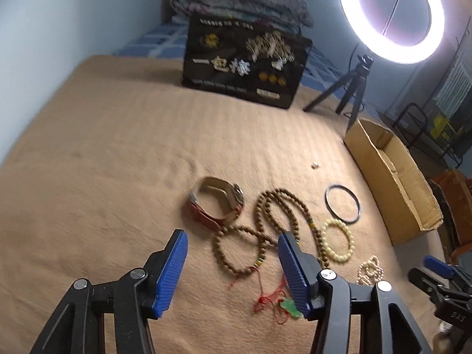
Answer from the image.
Question: Is it a mistake to try to cover the black snack bag at [234, 58] with a cloth cut exactly to the outline of the red-strapped watch?
Answer: yes

Question: To describe the red-strapped watch compared to the black snack bag at [234, 58] in real life, which word is accurate, smaller or bigger?
Answer: smaller

